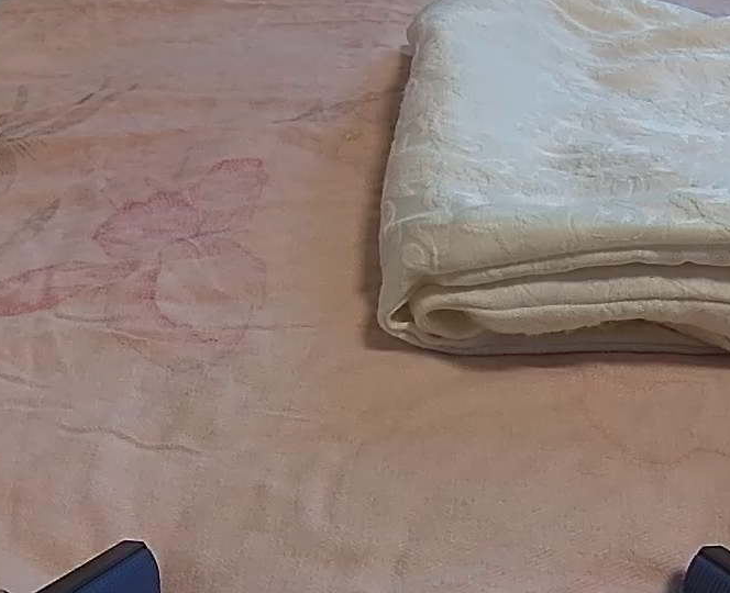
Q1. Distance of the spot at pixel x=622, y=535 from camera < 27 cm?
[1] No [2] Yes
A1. 2

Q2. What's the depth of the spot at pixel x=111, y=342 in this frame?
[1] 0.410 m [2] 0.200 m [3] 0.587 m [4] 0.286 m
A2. 2

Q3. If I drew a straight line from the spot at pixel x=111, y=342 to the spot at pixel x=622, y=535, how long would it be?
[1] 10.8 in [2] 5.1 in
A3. 2

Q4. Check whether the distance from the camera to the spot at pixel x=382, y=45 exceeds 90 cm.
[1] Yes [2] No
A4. 2

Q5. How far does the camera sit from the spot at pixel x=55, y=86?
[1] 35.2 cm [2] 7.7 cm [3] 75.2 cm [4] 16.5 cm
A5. 1

